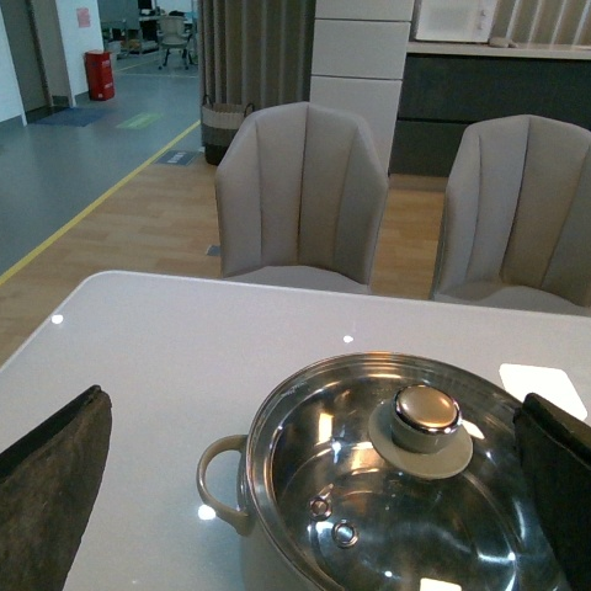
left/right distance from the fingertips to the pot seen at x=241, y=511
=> For the pot seen at x=241, y=511: 2.4 cm to the left.
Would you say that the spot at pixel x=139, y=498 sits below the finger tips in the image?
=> Yes.
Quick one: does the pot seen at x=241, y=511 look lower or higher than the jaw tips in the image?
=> The pot seen at x=241, y=511 is lower in the image.
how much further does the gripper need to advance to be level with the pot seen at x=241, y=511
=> 14.3 cm in the pointing direction.
